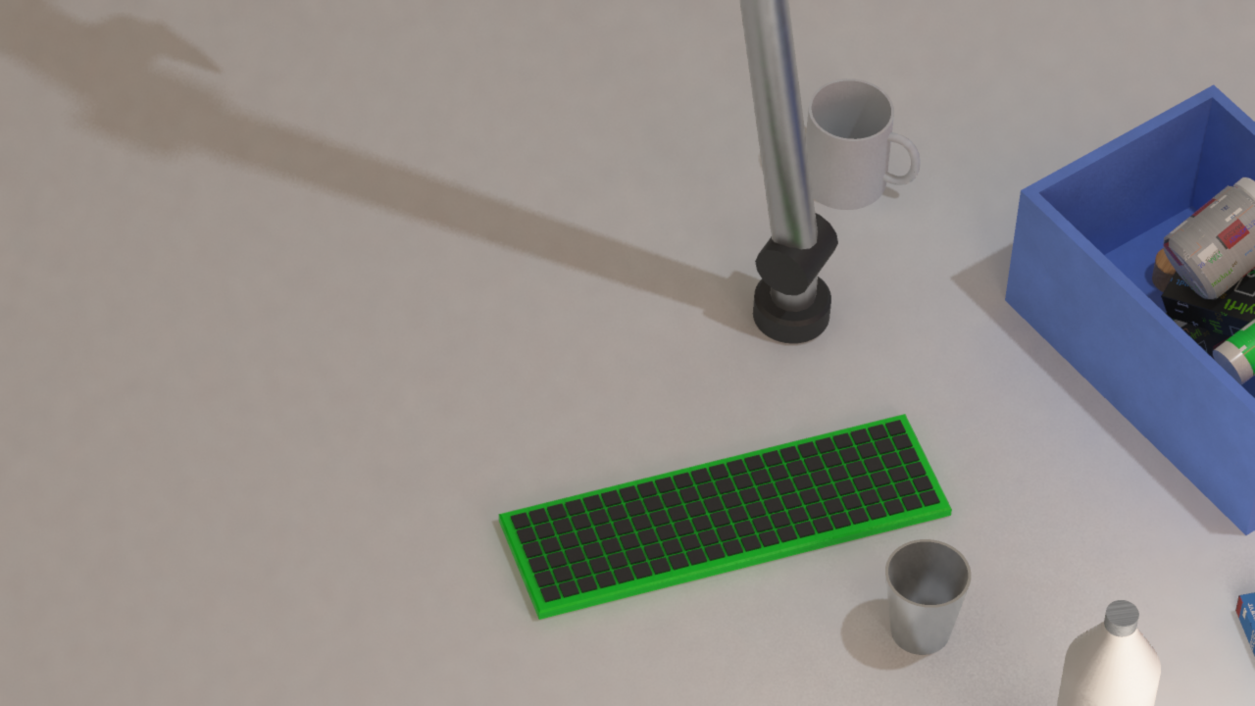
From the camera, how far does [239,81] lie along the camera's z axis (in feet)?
16.32

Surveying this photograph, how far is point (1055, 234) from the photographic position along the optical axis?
15.278ft

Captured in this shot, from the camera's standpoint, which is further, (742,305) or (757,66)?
(742,305)

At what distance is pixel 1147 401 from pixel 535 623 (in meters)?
0.67

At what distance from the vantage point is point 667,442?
4666 mm

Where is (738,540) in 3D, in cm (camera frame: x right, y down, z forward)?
(11.0, 18.6, 456.6)

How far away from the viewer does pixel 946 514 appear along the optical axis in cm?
461.0

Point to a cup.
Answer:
[925,593]

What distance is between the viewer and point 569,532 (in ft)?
14.99

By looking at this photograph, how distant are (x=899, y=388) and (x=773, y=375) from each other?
130mm

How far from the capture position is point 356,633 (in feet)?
14.76

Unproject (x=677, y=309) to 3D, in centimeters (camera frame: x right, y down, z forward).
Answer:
(5.1, -4.5, 478.2)

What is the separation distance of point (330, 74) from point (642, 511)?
0.69 meters

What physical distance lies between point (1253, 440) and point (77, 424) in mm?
1177

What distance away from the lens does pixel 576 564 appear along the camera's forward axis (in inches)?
178.76

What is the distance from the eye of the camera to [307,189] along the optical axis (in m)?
4.88
